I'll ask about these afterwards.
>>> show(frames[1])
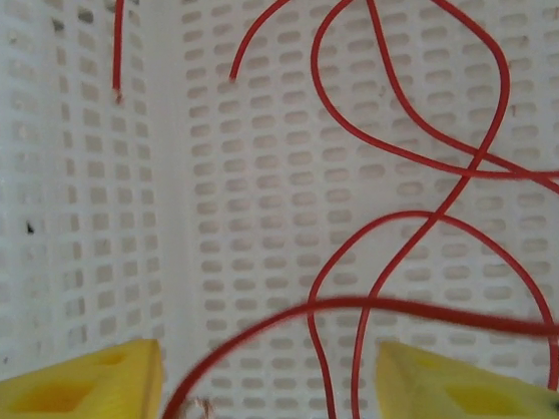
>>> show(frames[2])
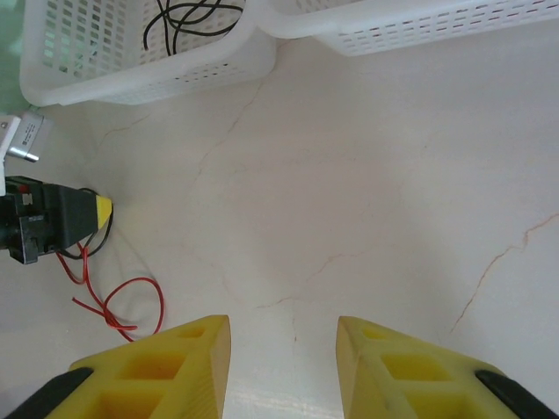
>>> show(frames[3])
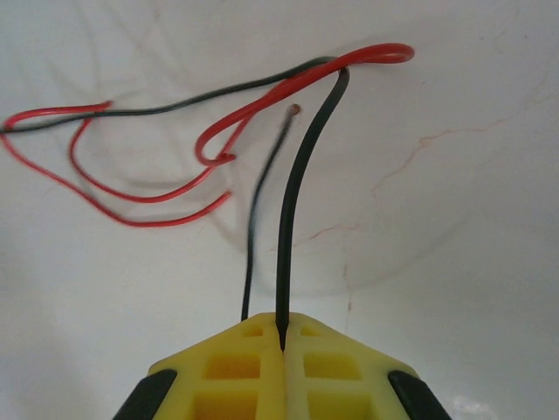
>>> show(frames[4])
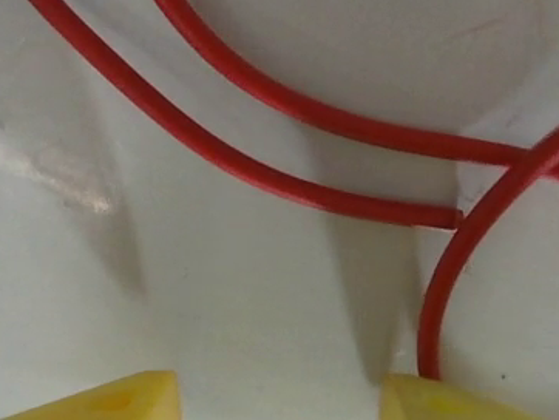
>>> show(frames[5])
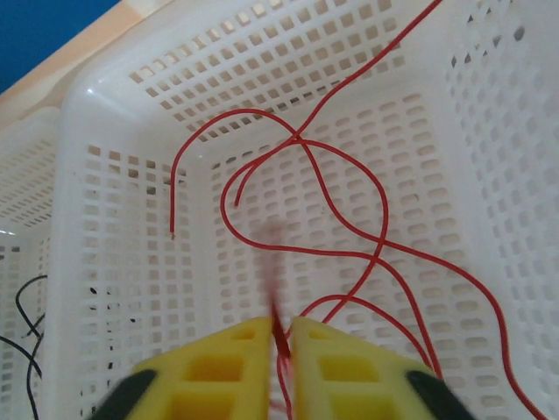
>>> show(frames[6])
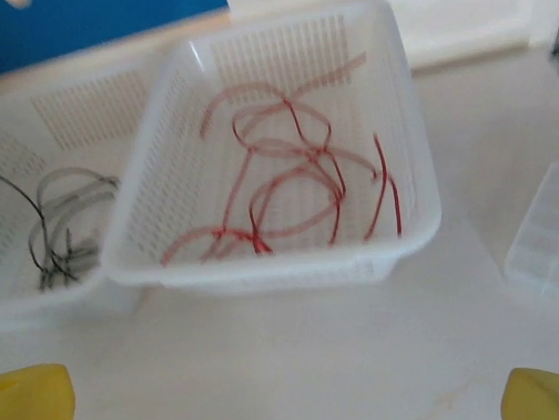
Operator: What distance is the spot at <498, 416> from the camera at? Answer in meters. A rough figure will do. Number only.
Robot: 0.30
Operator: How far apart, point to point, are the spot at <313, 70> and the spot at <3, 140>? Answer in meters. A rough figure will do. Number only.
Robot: 0.41
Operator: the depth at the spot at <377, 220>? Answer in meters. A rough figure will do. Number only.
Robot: 0.42
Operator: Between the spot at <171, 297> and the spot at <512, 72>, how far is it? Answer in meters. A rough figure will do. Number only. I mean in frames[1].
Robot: 0.18
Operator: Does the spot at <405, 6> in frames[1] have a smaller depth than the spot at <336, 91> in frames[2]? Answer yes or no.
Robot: Yes
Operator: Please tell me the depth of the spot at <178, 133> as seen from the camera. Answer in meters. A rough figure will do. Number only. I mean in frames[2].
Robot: 0.38
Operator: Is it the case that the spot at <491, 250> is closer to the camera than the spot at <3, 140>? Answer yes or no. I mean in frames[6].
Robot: Yes
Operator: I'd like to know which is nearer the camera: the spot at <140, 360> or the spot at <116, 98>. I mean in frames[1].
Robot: spot at <140, 360>
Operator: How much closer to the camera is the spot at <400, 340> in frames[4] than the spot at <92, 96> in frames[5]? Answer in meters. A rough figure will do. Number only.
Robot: 0.13
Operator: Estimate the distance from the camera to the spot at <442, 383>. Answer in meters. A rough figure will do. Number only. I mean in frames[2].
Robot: 0.06
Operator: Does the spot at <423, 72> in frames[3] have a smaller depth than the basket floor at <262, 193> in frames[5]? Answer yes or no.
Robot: Yes
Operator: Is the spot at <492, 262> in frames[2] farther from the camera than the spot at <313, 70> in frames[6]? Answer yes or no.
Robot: No
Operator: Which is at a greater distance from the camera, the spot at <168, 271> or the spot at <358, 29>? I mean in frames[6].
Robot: spot at <358, 29>
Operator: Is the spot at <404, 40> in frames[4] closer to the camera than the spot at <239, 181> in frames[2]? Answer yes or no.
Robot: Yes
